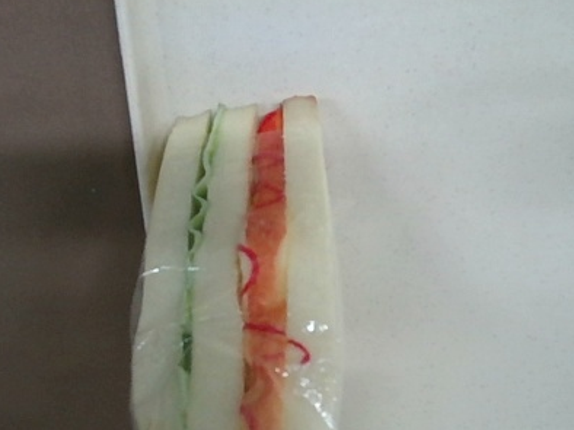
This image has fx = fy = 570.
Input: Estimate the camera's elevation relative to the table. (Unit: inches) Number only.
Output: 7.8
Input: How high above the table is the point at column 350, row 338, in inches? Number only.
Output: 0.0
